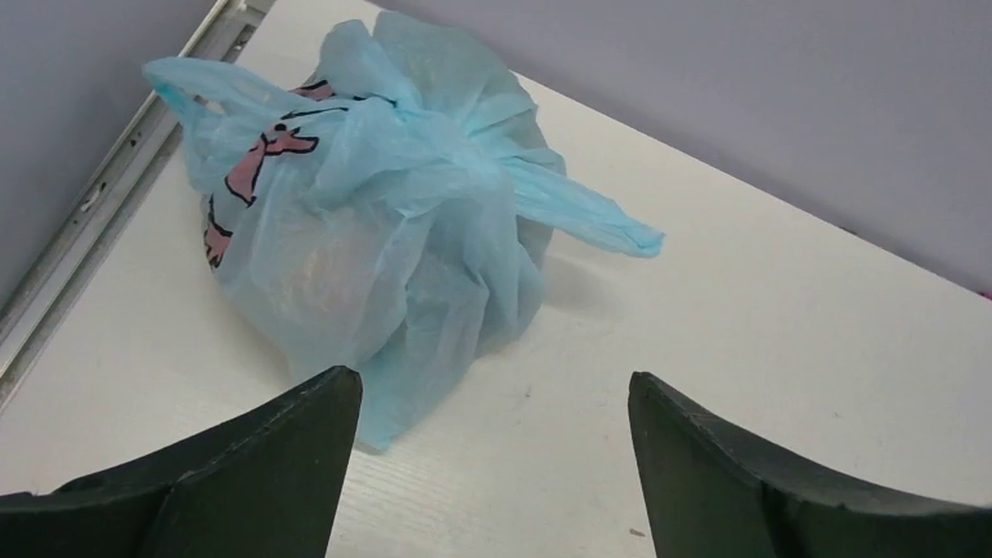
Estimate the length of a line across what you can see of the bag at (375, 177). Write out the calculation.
True size ≈ 20.7 cm
Endpoints: (222, 288), (516, 77)
Apparent size = √((516 − 222)² + (288 − 77)²) = 362 px
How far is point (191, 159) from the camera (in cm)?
31.3
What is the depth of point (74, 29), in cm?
32.6
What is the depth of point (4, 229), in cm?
32.5
